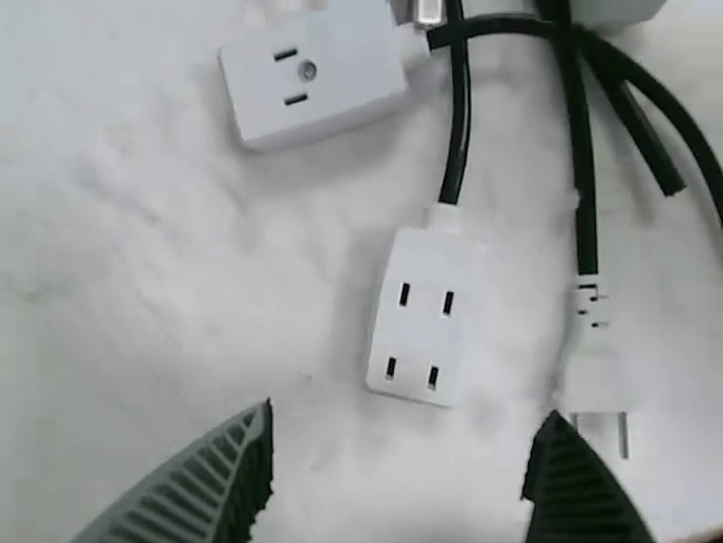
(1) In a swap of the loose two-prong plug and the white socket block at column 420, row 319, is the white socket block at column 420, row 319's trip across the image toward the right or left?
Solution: Right.
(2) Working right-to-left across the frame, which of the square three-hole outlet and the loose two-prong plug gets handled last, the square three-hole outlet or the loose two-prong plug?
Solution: The square three-hole outlet.
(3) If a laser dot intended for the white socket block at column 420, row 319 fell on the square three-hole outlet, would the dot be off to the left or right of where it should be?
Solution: Left.
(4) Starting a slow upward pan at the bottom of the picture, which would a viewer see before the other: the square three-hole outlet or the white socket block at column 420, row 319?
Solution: The white socket block.
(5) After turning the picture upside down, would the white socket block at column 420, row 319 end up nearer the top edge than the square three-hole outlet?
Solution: Yes.
